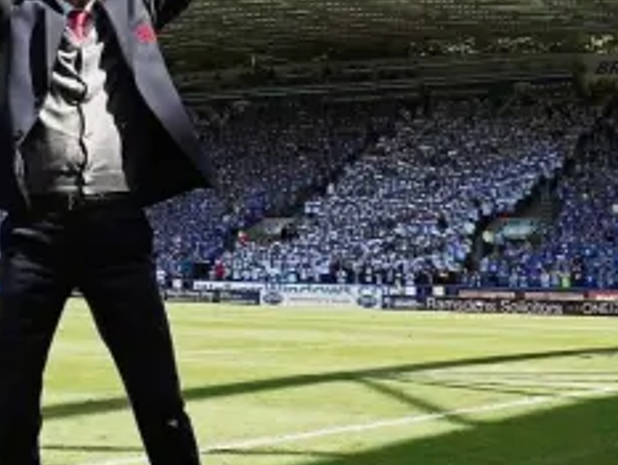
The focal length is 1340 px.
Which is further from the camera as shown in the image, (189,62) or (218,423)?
(189,62)

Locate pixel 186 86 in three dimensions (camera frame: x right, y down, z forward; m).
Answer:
(-4.69, -5.63, 51.94)

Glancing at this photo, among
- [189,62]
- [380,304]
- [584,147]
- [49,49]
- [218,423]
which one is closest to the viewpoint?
[49,49]

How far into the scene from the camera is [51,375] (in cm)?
1242

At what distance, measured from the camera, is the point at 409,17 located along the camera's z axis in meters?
40.5

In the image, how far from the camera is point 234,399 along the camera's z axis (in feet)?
35.5

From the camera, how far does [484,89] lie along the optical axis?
45962 mm

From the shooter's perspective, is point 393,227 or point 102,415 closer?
point 102,415

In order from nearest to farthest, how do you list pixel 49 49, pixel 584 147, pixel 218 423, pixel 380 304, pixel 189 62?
1. pixel 49 49
2. pixel 218 423
3. pixel 380 304
4. pixel 584 147
5. pixel 189 62

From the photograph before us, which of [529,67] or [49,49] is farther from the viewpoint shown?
[529,67]

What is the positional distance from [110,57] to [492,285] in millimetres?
30749

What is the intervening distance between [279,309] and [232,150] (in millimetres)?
16806

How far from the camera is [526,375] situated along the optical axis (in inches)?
513

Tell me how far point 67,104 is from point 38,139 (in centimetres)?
14

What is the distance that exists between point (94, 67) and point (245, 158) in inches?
1706

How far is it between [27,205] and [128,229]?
0.99 feet

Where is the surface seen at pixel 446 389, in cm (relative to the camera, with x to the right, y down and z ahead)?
(119, 135, 1160)

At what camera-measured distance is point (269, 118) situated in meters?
48.8

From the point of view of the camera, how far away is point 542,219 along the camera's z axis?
3835cm

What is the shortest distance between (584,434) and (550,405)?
1807 mm

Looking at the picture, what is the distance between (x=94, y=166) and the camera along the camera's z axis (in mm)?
3965

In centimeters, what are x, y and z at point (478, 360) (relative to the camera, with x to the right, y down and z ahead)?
(194, 145, 1526)

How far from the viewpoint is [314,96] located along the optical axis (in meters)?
48.9
